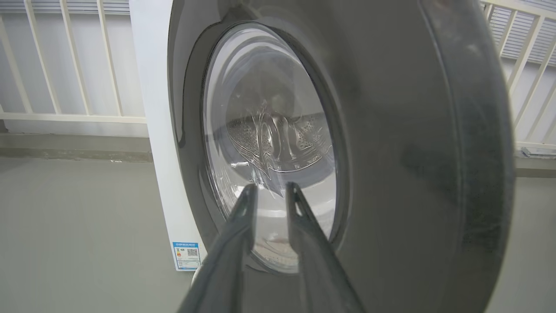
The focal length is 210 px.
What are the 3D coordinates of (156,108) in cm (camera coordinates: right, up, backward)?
(-23.0, 8.0, -40.7)

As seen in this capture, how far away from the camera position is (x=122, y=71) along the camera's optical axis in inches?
44.00

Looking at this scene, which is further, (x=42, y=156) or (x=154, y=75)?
(x=42, y=156)

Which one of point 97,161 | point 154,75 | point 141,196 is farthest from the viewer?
point 97,161

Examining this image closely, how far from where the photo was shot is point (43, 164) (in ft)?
3.573

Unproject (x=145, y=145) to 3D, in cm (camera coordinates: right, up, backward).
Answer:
(-79.2, 3.4, -128.2)

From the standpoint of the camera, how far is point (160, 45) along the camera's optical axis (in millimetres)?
366

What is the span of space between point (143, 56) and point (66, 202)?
2.824 feet

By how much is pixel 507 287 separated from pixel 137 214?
4.179ft

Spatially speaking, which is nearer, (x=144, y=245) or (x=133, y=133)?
(x=144, y=245)

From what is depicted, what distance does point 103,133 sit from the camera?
4.258ft

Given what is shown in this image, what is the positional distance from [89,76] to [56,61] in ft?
0.536

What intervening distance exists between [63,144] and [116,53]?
2.004 feet

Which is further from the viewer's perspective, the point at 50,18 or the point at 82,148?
the point at 82,148

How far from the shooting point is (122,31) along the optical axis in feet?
3.409

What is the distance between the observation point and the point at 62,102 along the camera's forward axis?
3.737 ft

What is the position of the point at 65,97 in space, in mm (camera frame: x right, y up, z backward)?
(-1161, 294, -1130)

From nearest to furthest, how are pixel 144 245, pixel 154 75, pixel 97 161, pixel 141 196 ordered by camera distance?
pixel 154 75 < pixel 144 245 < pixel 141 196 < pixel 97 161

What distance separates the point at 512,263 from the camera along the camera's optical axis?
2.268ft

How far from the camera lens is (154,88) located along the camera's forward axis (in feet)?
1.287

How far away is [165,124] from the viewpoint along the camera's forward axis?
0.419m

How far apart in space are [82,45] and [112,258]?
3.533ft

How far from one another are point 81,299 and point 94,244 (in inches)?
7.95
